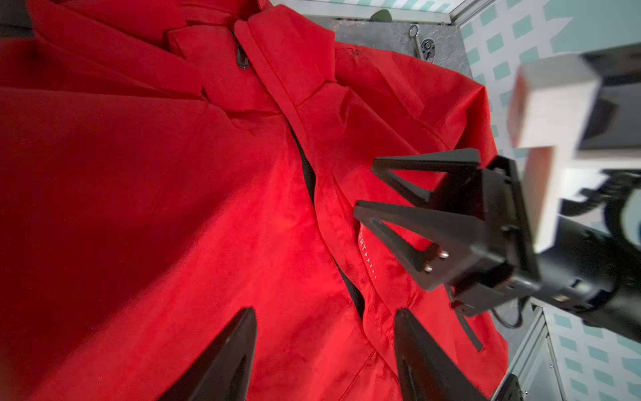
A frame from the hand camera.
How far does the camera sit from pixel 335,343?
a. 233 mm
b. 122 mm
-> a. 233 mm
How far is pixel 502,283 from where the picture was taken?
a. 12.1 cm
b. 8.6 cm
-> a. 12.1 cm
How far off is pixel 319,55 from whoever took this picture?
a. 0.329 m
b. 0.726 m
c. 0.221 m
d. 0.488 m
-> c. 0.221 m
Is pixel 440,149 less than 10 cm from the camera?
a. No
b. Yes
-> a. No
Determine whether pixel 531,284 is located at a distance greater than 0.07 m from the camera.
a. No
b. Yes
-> b. Yes
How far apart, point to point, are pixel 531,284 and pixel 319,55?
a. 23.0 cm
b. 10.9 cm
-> a. 23.0 cm
